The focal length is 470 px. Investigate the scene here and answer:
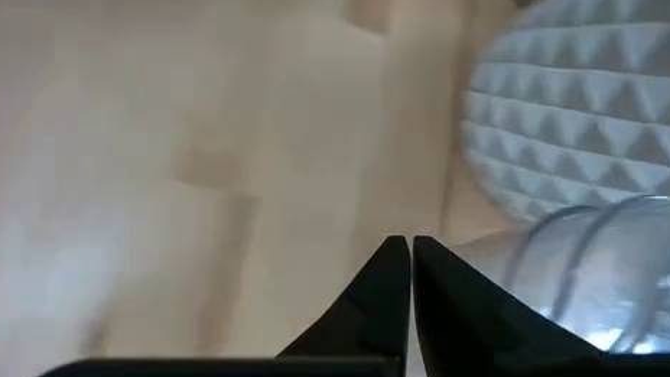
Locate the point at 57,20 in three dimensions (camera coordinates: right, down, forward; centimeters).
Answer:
(-11.4, -6.9, 20.3)

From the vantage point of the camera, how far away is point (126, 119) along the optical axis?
0.204 meters

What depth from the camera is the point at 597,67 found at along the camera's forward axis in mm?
142

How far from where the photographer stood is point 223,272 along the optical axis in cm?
20.5

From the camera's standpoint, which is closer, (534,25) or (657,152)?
(657,152)

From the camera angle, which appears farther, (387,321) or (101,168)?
(101,168)

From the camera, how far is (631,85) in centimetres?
13.5

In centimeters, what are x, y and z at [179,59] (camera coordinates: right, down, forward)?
(-6.8, -5.7, 21.5)

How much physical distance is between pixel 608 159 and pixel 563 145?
1.8cm

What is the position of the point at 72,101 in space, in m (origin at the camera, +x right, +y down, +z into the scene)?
(-0.106, -0.035, 0.200)

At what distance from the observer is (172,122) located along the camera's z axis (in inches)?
8.25

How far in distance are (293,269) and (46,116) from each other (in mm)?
117

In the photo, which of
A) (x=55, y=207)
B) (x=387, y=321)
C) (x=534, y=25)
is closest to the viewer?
(x=387, y=321)

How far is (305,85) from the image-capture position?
0.752 feet

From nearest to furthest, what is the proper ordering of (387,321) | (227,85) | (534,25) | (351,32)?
(387,321) → (534,25) → (227,85) → (351,32)

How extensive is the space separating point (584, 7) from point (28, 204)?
21.4 cm

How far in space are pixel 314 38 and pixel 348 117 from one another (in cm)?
4.3

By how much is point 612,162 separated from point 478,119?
67 mm

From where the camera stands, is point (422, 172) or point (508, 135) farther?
point (422, 172)

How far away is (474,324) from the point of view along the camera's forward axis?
0.212ft

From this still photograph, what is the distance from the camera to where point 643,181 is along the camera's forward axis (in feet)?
0.484

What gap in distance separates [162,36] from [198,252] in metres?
0.096

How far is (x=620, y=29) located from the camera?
0.134 m
